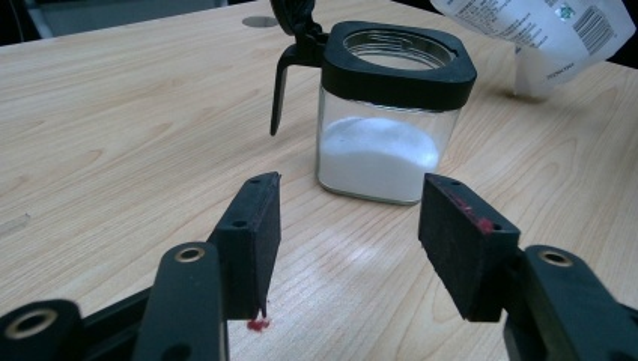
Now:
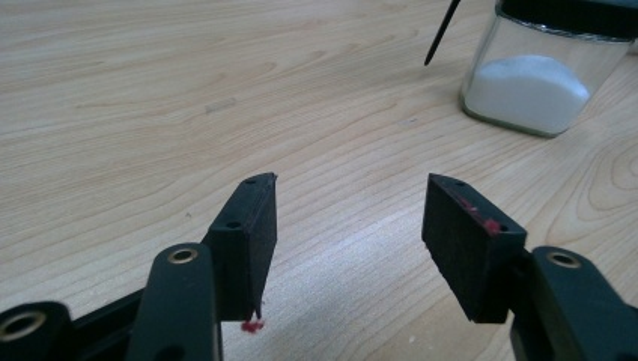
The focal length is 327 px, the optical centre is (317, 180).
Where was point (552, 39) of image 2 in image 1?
[380, 114]
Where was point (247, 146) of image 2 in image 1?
[22, 295]
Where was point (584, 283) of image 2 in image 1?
on the gripper
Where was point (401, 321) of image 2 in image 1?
out of view
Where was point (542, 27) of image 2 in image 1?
[366, 103]
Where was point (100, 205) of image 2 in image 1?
out of view
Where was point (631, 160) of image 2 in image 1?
hidden
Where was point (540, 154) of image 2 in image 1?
[401, 230]
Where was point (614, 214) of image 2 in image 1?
hidden
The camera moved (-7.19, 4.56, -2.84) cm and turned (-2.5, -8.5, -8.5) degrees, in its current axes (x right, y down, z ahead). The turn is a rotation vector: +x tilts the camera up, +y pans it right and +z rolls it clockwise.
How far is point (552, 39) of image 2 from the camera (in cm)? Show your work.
Same point in image 1: (380, 114)
Lens distortion: small
Without the rotation = (380, 114) rotated by (2.5, 8.5, 8.5) degrees = (444, 110)
Disparity in x = 444 − 552 = -108 px
Pixels from centre = 444 − 317 = 127 px
Depth = (focal length × move right − pixels from centre × move ahead) ÷ disparity = (327 × (-7.19) − 127 × (-2.84)) ÷ (-108) = (-2351.13 − (-360.68)) ÷ (-108) = -1990.45 ÷ (-108) = 18.4 cm
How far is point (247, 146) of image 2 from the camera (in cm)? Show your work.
Same point in image 1: (22, 295)
Lens distortion: small
Without the rotation = (22, 295) rotated by (2.5, 8.5, 8.5) degrees = (92, 232)
Disparity in x = 92 − 247 = -155 px
Pixels from centre = 92 − 317 = -225 px
Depth = (focal length × move right − pixels from centre × move ahead) ÷ disparity = (327 × (-7.19) − (-225) × (-2.84)) ÷ (-155) = (-2351.13 − 639) ÷ (-155) = -2990.13 ÷ (-155) = 19.3 cm
